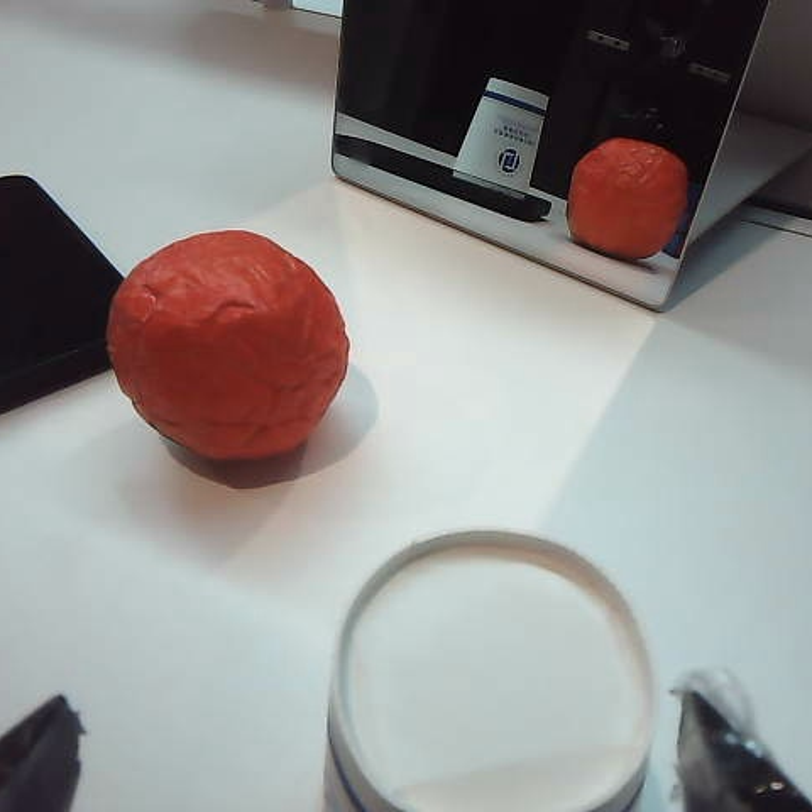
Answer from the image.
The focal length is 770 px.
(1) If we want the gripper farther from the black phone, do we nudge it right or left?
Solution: Right
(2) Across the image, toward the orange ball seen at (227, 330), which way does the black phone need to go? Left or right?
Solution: Right
